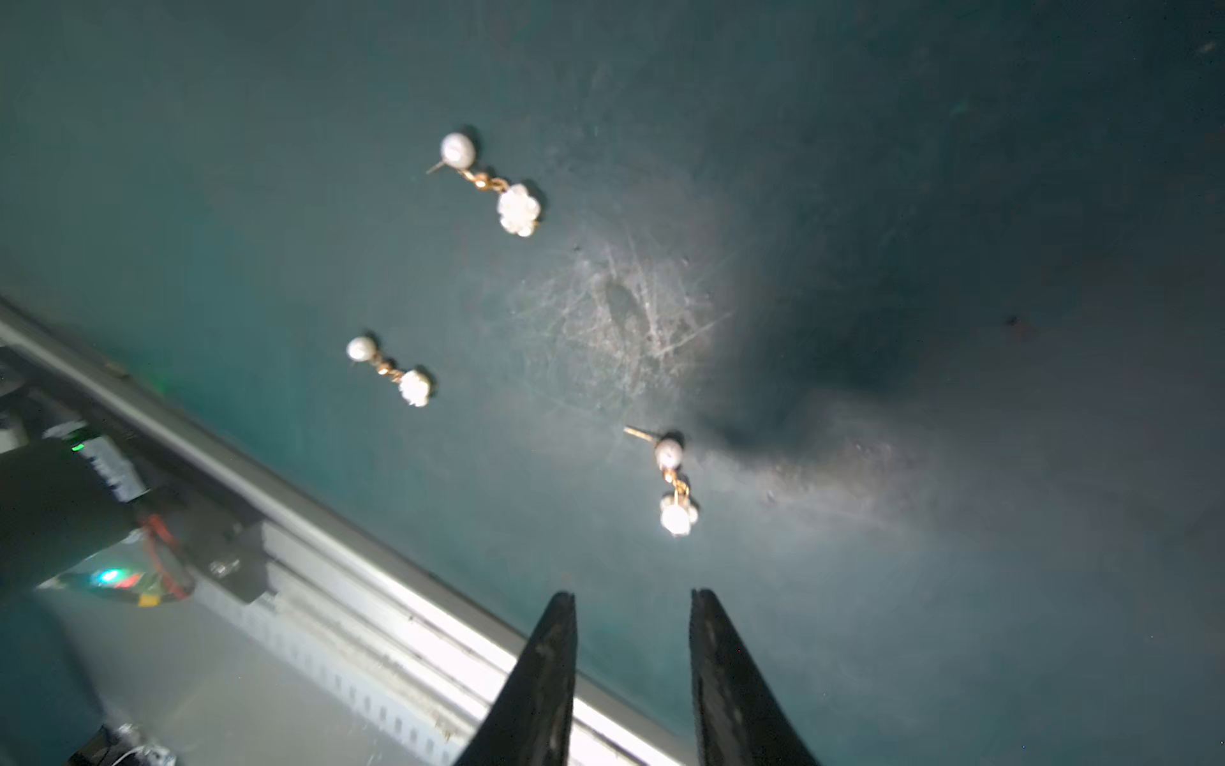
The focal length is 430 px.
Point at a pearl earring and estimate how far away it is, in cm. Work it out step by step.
Location: (678, 509)
Opposite edges: (651, 434), (690, 531)
Apparent span = √((690 - 651)² + (531 - 434)²) = 105 px
Actual span ≈ 3.1 cm
Distance = focal length × actual span / apparent span = 430 × 3.1 / 105 = 12.7 cm
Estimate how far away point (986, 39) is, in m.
0.08
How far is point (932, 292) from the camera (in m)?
0.09
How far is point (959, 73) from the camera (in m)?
0.08
